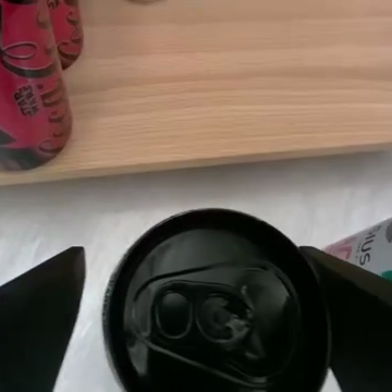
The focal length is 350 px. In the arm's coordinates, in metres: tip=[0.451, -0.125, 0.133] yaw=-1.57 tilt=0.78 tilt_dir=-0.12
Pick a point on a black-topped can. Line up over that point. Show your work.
Black-topped can: at (215, 300)
Going straight down, the gripper lands at: (186, 260)
Error right in the picture: about 0.003 m
Error up in the picture: about -0.015 m
Picture right, in the arm's axes = (cos(yaw), sin(yaw)) = (cos(-1.57), sin(-1.57)) = (0.001, -1.000)
Picture up, in the arm's axes = (-sin(yaw), cos(yaw)) = (1.000, 0.001)
Move = error right * picture right + error up * picture up = 0.003 * (0.001, -1.000) + (-0.015) * (1.000, 0.001) = (-0.015, -0.003) m
Goal = tip + move = (0.451, -0.125) + (-0.015, -0.003) = (0.436, -0.128) m
Length of the move = sqrt((-0.015)^2 + (-0.003)^2) = 0.015 m
Already lined up (within 0.02 m)? 0.015 < 0.02, so yes
